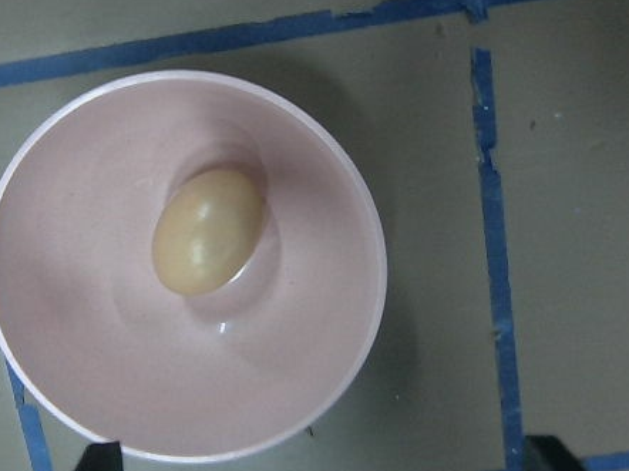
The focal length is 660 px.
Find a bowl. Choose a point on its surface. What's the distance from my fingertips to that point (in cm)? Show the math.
Where the fingertips would meet: pixel (316, 458), depth ≈ 16.0 cm
Bowl: pixel (212, 376), depth ≈ 29.7 cm
Forward = object depth - fingertip depth = 29.7 - 16.0 = 13.7 cm
Right of the fingertips ≈ -3.6 cm
Down from the fingertips ≈ 1.2 cm
Distance = sqrt(forward^2 + right^2 + down^2) = sqrt(13.7^2 + (-3.6)^2 + 1.2^2) = 14.2 cm
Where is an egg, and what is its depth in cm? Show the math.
Position in the image: (209, 225)
Edges: (169, 289), (245, 175)
Size in pixels = sqrt((245 - 169)^2 + (289 - 175)^2) = 137 px
Actual size ≈ 5.9 cm
Distance = focal length * actual size / size in pixels = 660 * 5.9 / 137 = 28.4 cm
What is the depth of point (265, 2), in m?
0.290
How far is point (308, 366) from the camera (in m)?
0.287
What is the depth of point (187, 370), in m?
0.296
